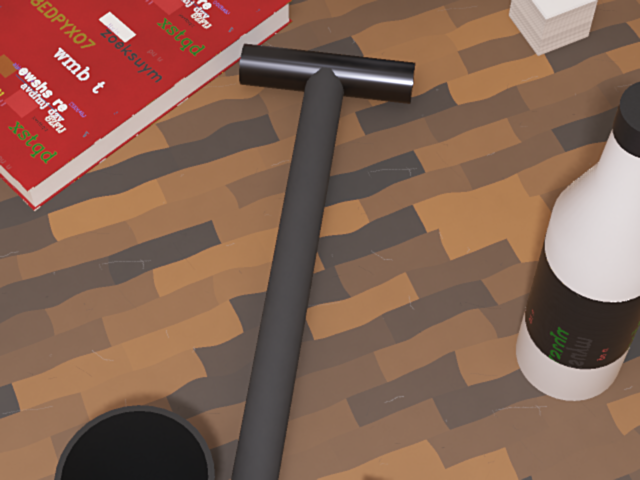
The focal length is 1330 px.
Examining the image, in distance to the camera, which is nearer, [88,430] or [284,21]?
[88,430]

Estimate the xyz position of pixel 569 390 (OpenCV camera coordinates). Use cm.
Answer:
(13.8, 8.3, 73.4)

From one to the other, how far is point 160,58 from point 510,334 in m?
0.282

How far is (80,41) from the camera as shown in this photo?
0.852 metres

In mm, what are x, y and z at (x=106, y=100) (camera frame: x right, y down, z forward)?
(-133, -87, 827)

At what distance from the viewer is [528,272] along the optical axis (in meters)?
0.788

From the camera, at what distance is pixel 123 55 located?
33.32 inches

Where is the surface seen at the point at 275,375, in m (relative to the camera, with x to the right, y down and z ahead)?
(-0.024, 0.074, 0.725)

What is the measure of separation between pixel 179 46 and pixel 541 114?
23.6cm

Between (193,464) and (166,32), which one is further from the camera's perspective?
(166,32)

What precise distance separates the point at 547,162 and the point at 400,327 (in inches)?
5.92

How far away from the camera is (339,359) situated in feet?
2.488

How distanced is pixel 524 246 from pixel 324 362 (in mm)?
143

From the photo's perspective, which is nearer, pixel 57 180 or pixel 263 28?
pixel 57 180

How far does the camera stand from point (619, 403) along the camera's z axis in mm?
744

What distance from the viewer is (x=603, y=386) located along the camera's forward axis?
0.739 metres

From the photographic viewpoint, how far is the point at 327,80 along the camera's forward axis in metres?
0.831

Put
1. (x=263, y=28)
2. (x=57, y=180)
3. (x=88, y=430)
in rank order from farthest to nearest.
(x=263, y=28)
(x=57, y=180)
(x=88, y=430)

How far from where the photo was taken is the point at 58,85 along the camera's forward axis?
0.834 m

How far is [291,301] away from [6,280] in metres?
0.173

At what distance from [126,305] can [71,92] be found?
0.484ft

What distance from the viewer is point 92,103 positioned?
826 millimetres

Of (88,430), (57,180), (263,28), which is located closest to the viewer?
(88,430)
